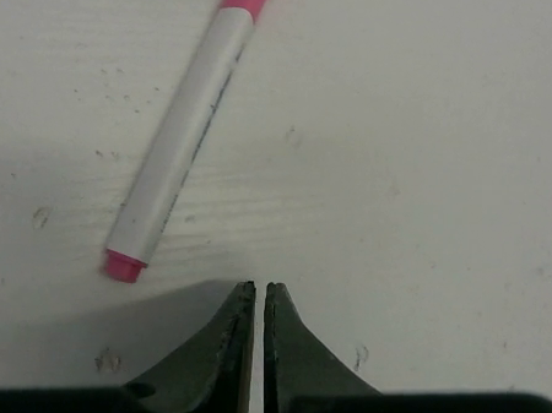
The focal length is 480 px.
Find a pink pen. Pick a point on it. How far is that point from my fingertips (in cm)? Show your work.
Where the fingertips would meet: at (267, 287), depth ≈ 14.8 cm
Pink pen: at (142, 217), depth ≈ 14.1 cm
Forward = object depth − fingertip depth = 14.1 − 14.8 = -0.7 cm
Right of the fingertips ≈ -3.6 cm
Down from the fingertips ≈ -2.2 cm
Distance = √(forward² + right² + down²) = √((-0.7)² + (-3.6)² + (-2.2)²) = 4.3 cm
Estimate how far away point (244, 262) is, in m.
0.161
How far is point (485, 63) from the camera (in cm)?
21.8
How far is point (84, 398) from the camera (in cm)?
3.3
